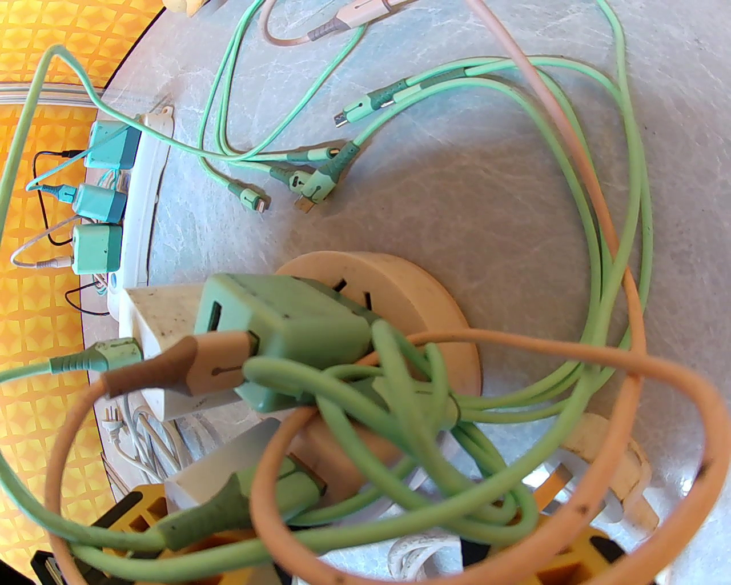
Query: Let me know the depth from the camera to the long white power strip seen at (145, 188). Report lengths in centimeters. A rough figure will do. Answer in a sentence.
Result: The long white power strip seen at (145, 188) lies at roughly 27 cm from the camera.
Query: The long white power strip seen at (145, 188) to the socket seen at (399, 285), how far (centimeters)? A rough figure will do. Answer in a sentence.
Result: Between the long white power strip seen at (145, 188) and the socket seen at (399, 285), the distance is 27 cm.
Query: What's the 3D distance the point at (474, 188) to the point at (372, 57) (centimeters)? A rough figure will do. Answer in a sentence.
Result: The distance from the point at (474, 188) to the point at (372, 57) is 8 cm.
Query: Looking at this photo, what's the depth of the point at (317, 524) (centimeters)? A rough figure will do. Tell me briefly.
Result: The camera depth at the point at (317, 524) is 8 cm.
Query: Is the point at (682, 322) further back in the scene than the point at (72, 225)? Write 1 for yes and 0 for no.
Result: 0
